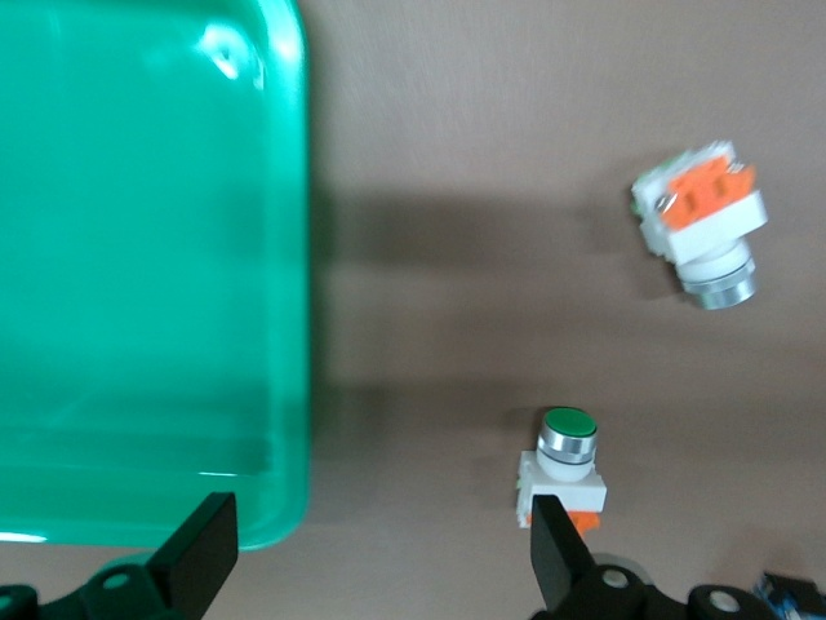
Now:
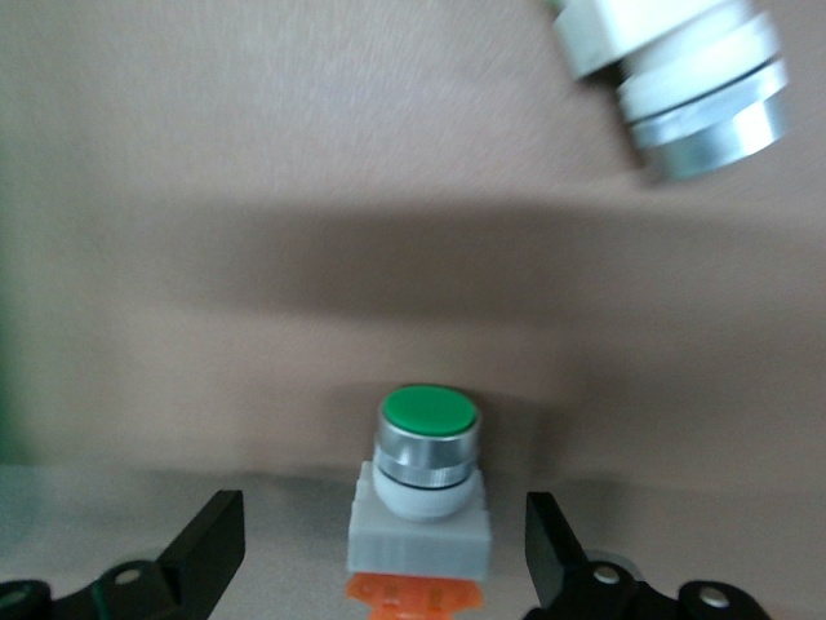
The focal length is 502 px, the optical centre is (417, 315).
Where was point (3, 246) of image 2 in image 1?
[330, 338]
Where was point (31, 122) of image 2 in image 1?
[357, 275]
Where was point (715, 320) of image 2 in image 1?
[722, 367]
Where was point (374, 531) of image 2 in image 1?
[538, 485]
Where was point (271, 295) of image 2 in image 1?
[477, 360]
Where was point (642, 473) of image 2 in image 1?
[679, 452]
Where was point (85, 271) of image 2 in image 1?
[374, 351]
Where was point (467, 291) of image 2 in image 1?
[585, 356]
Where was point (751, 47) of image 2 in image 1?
[739, 257]
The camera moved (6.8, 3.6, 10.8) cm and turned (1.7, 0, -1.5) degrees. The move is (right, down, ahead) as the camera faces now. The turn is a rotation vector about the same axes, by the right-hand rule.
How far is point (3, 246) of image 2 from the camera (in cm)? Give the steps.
In image 1: (330, 338)
Lens distortion: small
Corrected for the turn = (330, 338) rotated by (-1.7, 0, 1.5) degrees = (329, 351)
Parallax in x = 329 - 3 = 326 px
Pixels from centre = 329 - 417 = -88 px
Depth = (focal length * move right - pixels from centre * move ahead) / parallax = (502 * 6.8 - (-88) * 10.8) / 326 = (3413.6 - (-950.4)) / 326 = 4364 / 326 = 13.4 cm
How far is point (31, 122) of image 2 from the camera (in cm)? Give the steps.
In image 1: (357, 275)
Lens distortion: small
Corrected for the turn = (357, 275) rotated by (-1.7, 0, 1.5) degrees = (358, 288)
Parallax in x = 358 - 31 = 327 px
Pixels from centre = 358 - 417 = -59 px
Depth = (focal length * move right - pixels from centre * move ahead) / parallax = (502 * 6.8 - (-59) * 10.8) / 327 = (3413.6 - (-637.2)) / 327 = 4050.8 / 327 = 12.4 cm
